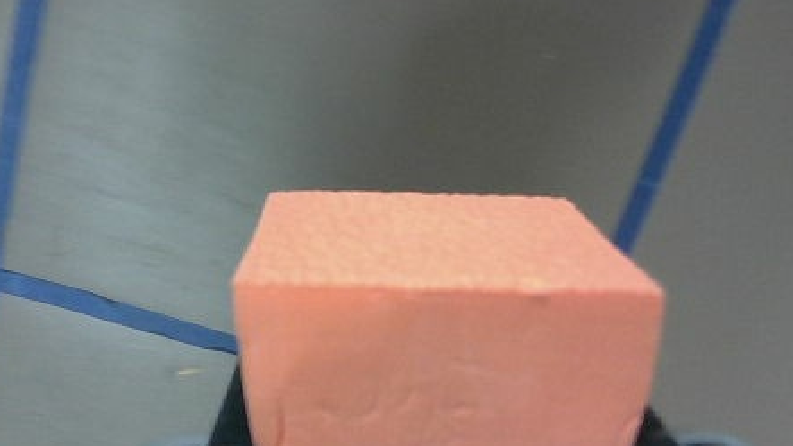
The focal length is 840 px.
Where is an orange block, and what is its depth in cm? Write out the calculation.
Position in the image: (448, 353)
Endpoints: (247, 403), (645, 403)
Span in the image = 645 − 247 = 398 px
True span ≈ 5.8 cm
Distance = focal length × true span / span in the image = 840 × 5.8 / 398 = 12.2 cm
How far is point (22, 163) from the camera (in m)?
0.323
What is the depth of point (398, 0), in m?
0.305
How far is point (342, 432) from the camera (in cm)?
12.2
